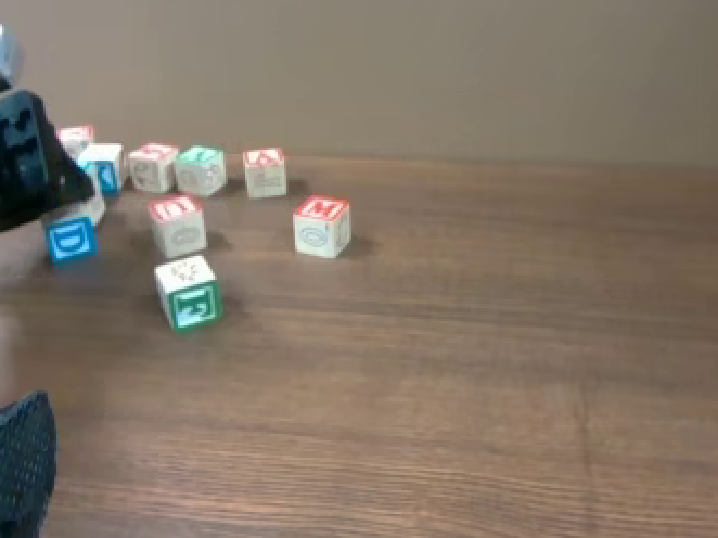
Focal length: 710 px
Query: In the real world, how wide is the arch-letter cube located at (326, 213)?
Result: 3.9 cm
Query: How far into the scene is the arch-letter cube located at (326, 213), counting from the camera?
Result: 48.2 cm
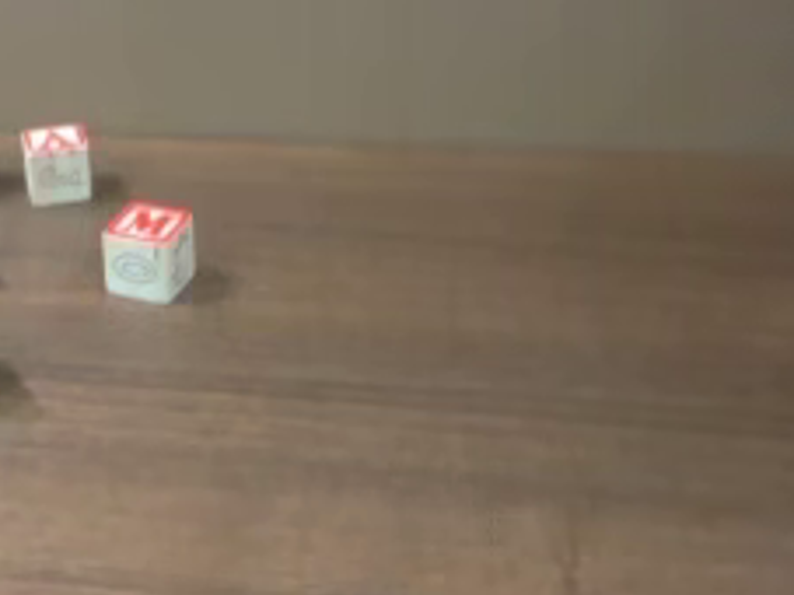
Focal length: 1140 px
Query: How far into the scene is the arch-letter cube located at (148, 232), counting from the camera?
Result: 48.2 cm
